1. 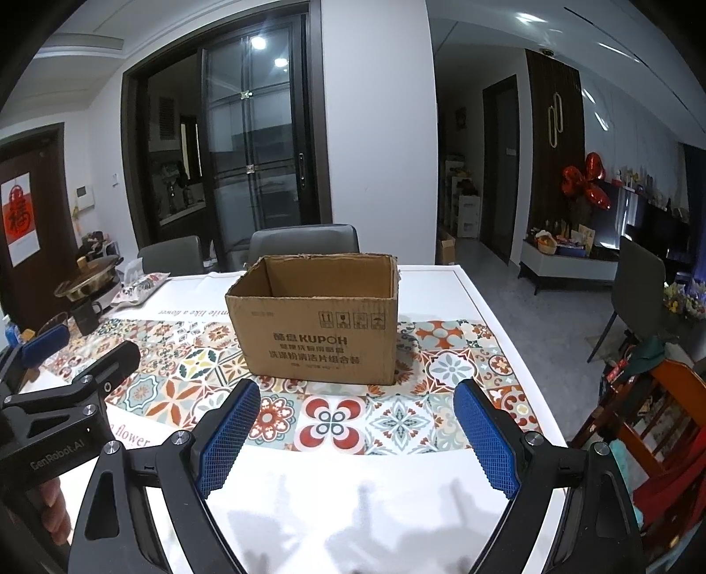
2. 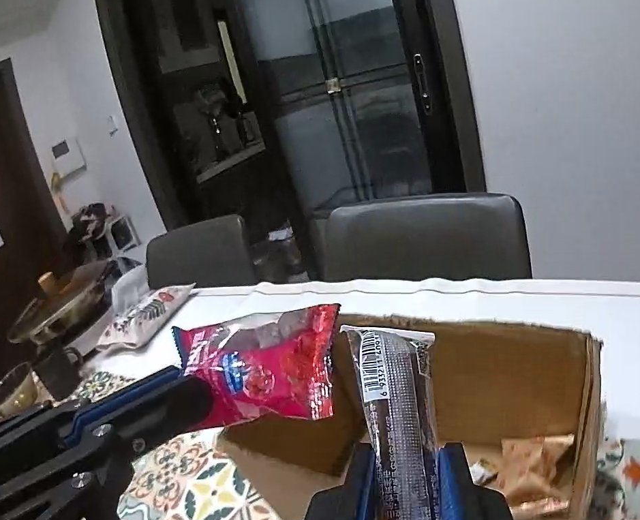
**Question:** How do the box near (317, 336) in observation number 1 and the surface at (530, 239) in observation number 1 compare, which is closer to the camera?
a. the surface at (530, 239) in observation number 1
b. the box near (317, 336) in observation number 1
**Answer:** b. the box near (317, 336) in observation number 1

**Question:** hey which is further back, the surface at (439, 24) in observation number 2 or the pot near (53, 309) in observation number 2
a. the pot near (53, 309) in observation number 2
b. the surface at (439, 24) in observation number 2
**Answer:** b. the surface at (439, 24) in observation number 2

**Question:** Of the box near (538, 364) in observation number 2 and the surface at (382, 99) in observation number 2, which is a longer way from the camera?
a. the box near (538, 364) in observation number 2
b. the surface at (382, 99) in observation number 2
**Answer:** b. the surface at (382, 99) in observation number 2

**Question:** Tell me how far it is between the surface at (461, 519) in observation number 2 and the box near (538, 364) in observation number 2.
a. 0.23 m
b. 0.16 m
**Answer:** a. 0.23 m

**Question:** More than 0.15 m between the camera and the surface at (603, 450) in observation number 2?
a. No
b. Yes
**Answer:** b. Yes

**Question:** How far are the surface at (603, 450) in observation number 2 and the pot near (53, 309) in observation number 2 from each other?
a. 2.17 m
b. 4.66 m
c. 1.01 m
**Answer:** c. 1.01 m

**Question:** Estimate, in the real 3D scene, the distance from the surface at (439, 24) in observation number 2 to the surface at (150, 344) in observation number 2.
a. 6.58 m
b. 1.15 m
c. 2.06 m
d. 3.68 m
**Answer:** b. 1.15 m

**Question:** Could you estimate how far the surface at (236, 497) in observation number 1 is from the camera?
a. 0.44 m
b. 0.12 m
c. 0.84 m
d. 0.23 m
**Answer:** d. 0.23 m

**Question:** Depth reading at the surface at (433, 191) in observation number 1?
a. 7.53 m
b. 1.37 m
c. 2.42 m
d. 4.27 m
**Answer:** b. 1.37 m

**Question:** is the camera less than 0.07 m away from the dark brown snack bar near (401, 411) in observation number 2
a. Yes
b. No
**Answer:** b. No

